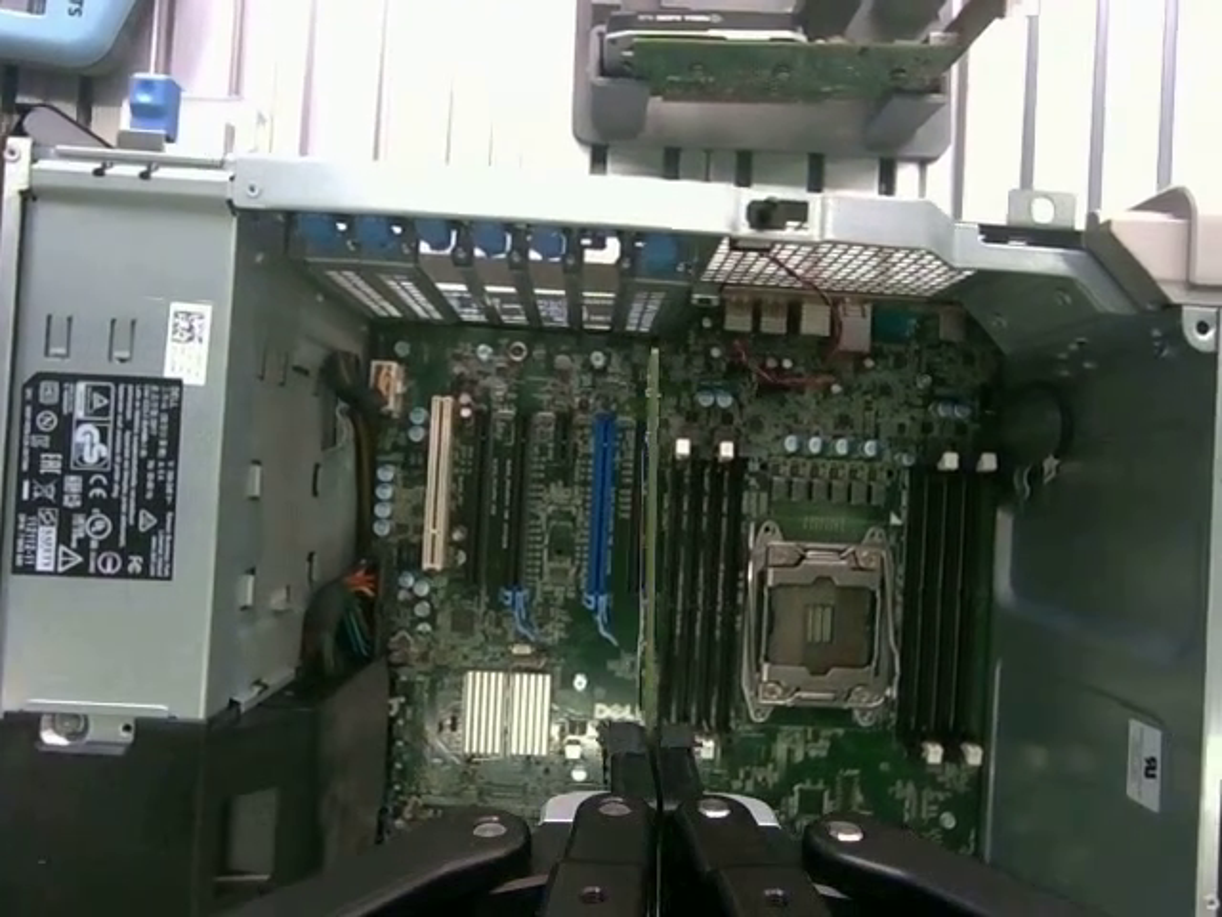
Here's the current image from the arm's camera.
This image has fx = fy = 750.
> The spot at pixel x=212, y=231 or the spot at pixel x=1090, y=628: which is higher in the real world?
spot at pixel x=212, y=231
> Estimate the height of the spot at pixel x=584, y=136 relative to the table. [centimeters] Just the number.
0.0
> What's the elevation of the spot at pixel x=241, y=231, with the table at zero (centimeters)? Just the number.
16.1
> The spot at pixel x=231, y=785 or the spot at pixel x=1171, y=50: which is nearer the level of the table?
spot at pixel x=1171, y=50
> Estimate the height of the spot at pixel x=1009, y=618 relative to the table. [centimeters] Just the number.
3.6
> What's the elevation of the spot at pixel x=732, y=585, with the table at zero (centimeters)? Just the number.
2.4
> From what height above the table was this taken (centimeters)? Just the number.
40.9
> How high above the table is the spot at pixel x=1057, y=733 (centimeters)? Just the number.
8.0
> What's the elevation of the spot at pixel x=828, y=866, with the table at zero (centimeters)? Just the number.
32.3
